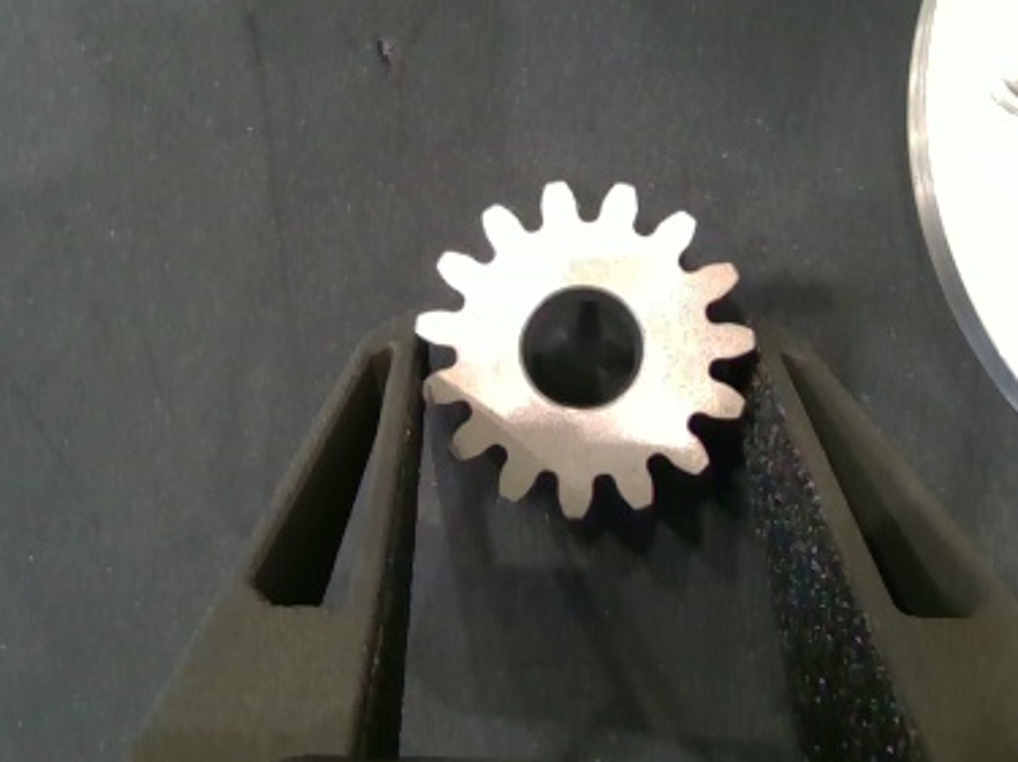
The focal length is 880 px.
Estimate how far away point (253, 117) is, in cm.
13.9
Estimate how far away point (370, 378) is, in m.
0.110
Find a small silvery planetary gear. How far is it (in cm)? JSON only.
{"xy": [574, 348], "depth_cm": 12.9}
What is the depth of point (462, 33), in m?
0.136
